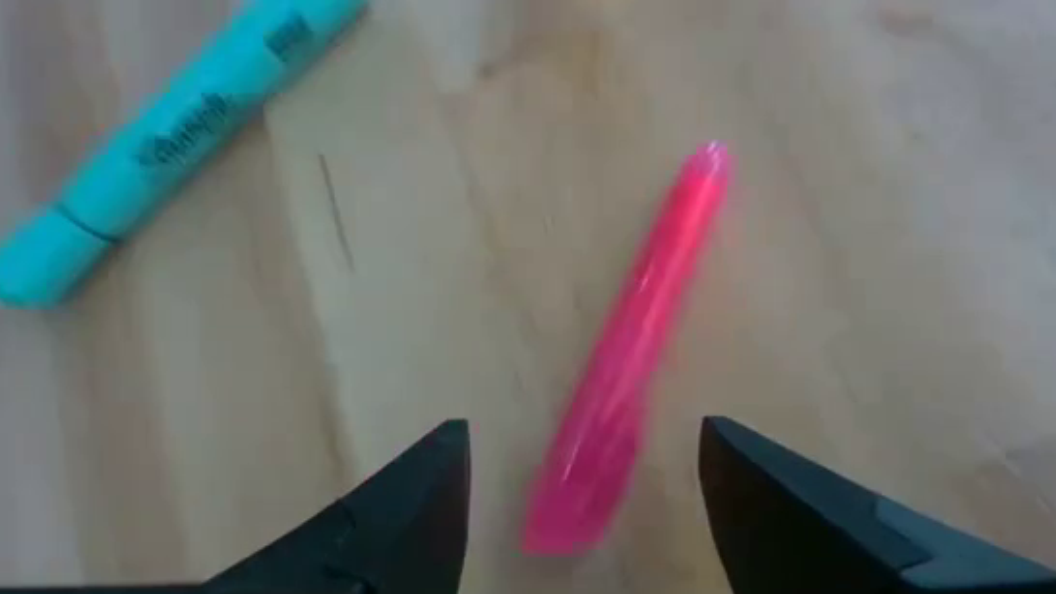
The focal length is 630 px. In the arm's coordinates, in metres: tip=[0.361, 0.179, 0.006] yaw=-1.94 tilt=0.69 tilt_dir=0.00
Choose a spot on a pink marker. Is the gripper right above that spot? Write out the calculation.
Pink marker: at (623, 358)
Where the gripper would land: (614, 458)
Gap right in the picture ≈ 0.003 m
Gap up in the picture ≈ 0.019 m
Picture right, in the arm's axes = (cos(yaw), sin(yaw)) = (cos(-1.94), sin(-1.94)) = (-0.361, -0.933)
Picture up, in the arm's axes = (-sin(yaw), cos(yaw)) = (0.933, -0.361)
Move = gap right × picture right + gap up × picture up = 0.003 × (-0.361, -0.933) + 0.019 × (0.933, -0.361) = (0.017, -0.010) m
Target = tip + move = (0.361, 0.179) + (0.017, -0.010) = (0.378, 0.169) m
Distance to move = √(0.017² + (-0.010)²) = 0.01972 m
Lined up (within 0.02 m)? 0.01972 < 0.02, so yes
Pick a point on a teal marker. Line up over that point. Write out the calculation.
Teal marker: at (165, 144)
Where the gripper would land: (614, 458)
Gap right in the picture ≈ -0.108 m
Gap up in the picture ≈ 0.078 m
Picture right, in the arm's axes = (cos(yaw), sin(yaw)) = (cos(-1.94), sin(-1.94)) = (-0.361, -0.933)
Picture up, in the arm's axes = (-sin(yaw), cos(yaw)) = (0.933, -0.361)
Move = gap right × picture right + gap up × picture up = -0.108 × (-0.361, -0.933) + 0.078 × (0.933, -0.361) = (0.112, 0.073) m
Target = tip + move = (0.361, 0.179) + (0.112, 0.073) = (0.473, 0.252) m
Distance to move = √(0.112² + 0.073²) = 0.134 m
Lined up already (within 0.02 m)? 0.134 ≥ 0.02, so no
